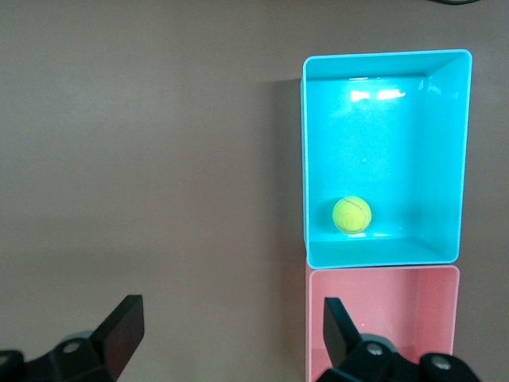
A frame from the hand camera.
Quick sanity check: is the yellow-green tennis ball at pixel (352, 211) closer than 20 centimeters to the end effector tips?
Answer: No
